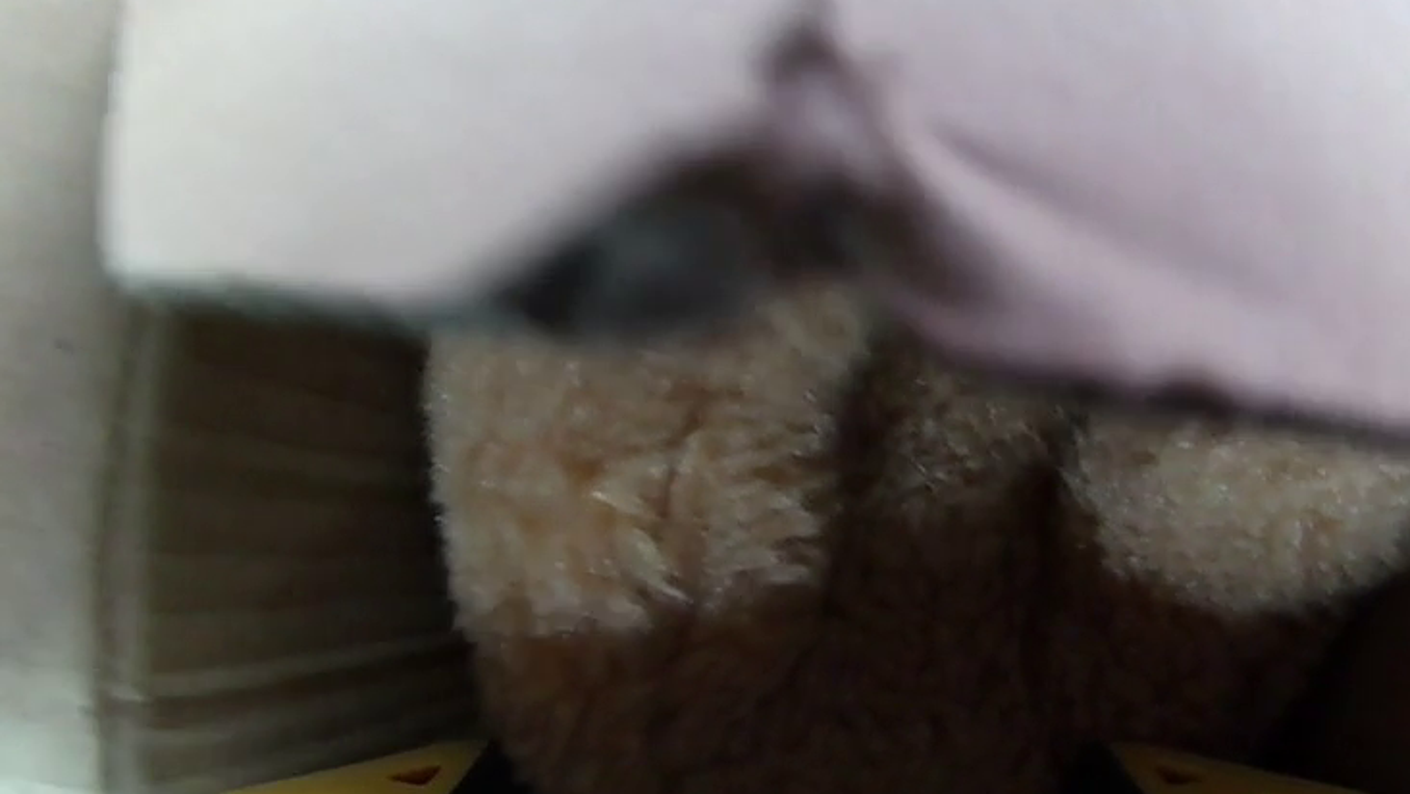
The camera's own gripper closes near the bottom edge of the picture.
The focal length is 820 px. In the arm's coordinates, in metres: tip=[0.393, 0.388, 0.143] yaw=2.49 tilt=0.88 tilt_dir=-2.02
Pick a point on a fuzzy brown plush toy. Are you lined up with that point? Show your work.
Fuzzy brown plush toy: pixel (771, 604)
Where the gripper would land if it went straight down: (811, 784)
Gap right in the picture ≈ 0.002 m
Gap up in the picture ≈ 0.020 m
Picture right, in the arm's axes = (cos(yaw), sin(yaw)) = (cos(2.49), sin(2.49)) = (-0.795, 0.606)
Picture up, in the arm's axes = (-sin(yaw), cos(yaw)) = (-0.606, -0.795)
Move = gap right × picture right + gap up × picture up = 0.002 × (-0.795, 0.606) + 0.020 × (-0.606, -0.795) = (-0.014, -0.015) m
Target = tip + move = (0.393, 0.388) + (-0.014, -0.015) = (0.379, 0.373) m
Length of the move = √((-0.014)² + (-0.015)²) = 0.021 m
Lined up (within 0.02 m)? 0.021 ≥ 0.02, so no
